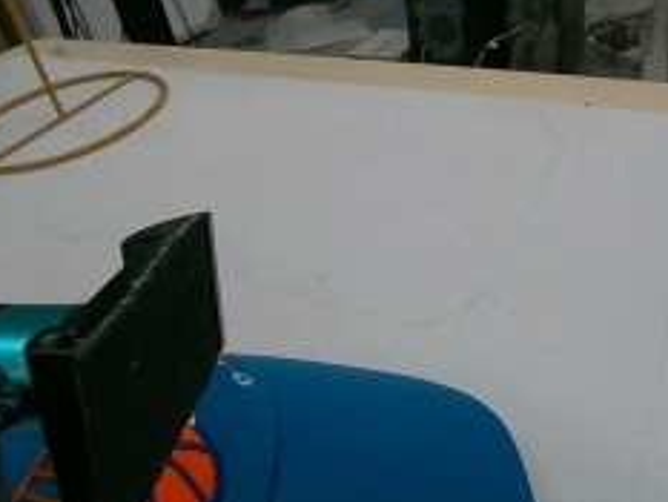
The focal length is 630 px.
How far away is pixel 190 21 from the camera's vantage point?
264.6 cm

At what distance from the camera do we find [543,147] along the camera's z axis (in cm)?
33.9

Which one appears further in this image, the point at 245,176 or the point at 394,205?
the point at 245,176

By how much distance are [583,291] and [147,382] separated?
21.2 cm

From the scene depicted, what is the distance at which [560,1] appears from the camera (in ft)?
5.20

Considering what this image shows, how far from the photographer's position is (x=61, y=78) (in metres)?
0.59

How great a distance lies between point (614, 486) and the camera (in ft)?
0.61

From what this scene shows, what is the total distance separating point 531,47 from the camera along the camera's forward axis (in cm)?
166.1

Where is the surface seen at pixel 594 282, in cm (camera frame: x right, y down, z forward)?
(10.9, 1.3, 25.2)

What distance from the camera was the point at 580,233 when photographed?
0.28 metres

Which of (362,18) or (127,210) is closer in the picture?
(127,210)

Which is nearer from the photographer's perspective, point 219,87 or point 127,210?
point 127,210

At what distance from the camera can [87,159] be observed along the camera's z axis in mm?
443

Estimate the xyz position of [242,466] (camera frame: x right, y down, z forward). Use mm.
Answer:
(-23, 55, 166)

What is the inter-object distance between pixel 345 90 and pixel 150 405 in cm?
39.4

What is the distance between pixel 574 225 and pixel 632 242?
2.7 centimetres

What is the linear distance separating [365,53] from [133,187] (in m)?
1.55

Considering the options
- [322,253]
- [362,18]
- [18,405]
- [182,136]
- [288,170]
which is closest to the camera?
[18,405]

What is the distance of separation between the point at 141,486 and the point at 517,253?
0.23m

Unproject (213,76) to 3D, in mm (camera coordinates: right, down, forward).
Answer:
(-99, -146, 524)

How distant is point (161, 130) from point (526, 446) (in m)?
0.35

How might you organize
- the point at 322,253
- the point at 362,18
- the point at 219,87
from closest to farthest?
1. the point at 322,253
2. the point at 219,87
3. the point at 362,18

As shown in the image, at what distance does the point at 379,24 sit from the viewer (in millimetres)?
2487
